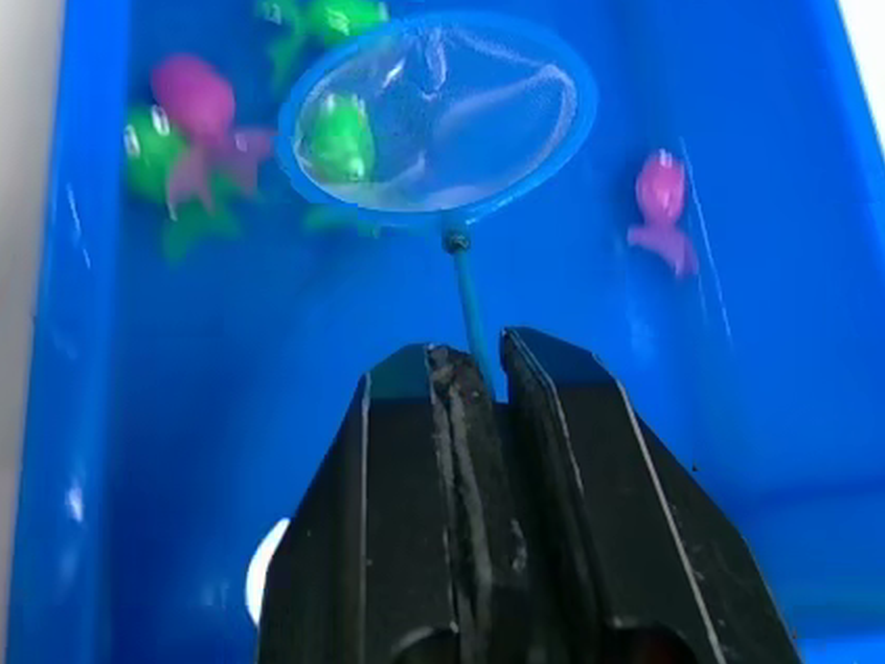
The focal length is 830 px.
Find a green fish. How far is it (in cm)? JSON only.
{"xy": [337, 147], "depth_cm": 18.6}
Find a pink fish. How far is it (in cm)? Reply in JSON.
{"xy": [660, 189], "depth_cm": 25.1}
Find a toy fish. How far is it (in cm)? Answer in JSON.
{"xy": [337, 11], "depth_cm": 22.2}
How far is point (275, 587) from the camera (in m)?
0.06
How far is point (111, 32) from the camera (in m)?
0.15
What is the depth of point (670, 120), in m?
0.26
